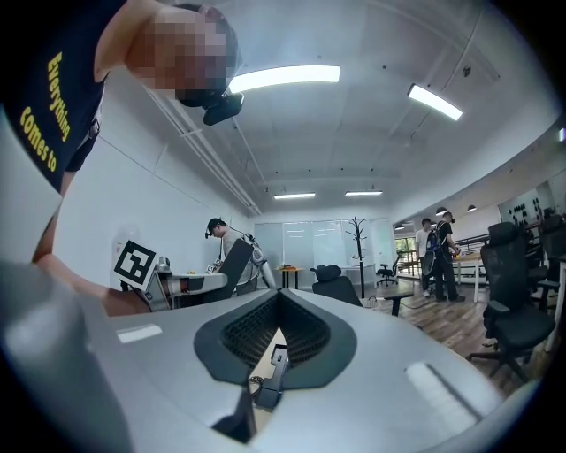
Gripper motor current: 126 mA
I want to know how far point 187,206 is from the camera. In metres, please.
2.15 m

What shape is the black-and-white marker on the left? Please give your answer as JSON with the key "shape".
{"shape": "square"}

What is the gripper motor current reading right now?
126 mA

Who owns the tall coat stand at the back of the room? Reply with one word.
Unknown

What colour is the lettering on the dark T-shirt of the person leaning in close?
Yellow

